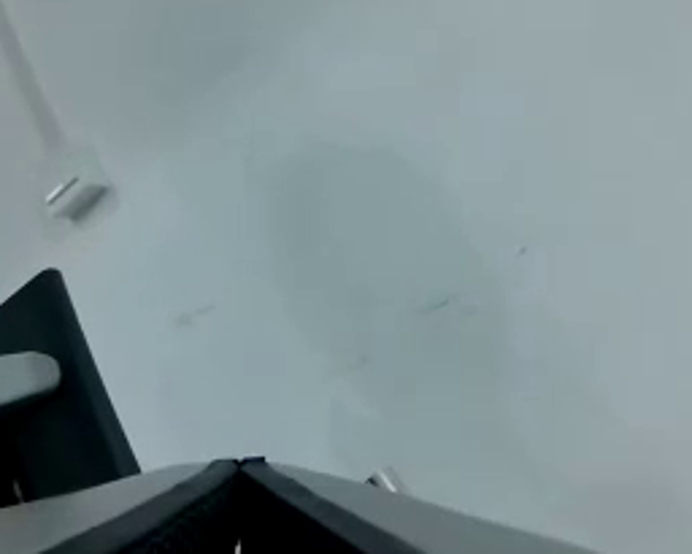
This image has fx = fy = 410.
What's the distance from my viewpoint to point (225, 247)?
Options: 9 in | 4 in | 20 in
20 in
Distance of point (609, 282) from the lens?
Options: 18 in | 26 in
18 in
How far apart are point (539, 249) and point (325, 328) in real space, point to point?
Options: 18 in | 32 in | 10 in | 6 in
10 in
